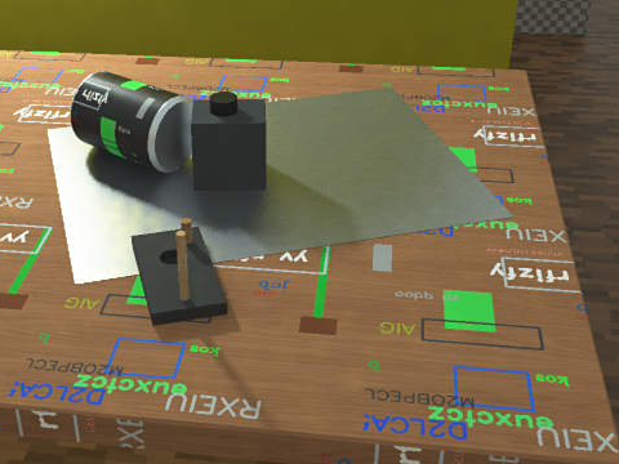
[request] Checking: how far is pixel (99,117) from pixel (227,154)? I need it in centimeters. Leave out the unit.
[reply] 13.2
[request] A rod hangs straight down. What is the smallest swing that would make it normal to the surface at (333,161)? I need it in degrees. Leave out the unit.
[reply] 0
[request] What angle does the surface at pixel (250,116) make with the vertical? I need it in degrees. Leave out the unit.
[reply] 89
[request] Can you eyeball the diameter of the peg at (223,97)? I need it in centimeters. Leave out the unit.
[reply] 2.5
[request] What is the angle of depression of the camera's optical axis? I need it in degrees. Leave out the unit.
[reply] 33
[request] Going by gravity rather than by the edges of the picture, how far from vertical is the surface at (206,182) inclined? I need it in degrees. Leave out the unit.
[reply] 0
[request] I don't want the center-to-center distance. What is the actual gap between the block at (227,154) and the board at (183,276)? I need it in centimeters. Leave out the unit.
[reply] 7.9
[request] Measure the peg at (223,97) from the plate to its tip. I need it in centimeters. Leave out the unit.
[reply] 1.3
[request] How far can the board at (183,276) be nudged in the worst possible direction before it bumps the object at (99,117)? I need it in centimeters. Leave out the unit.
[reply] 10.2
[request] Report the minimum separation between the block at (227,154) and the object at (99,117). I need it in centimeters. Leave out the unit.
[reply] 0.5
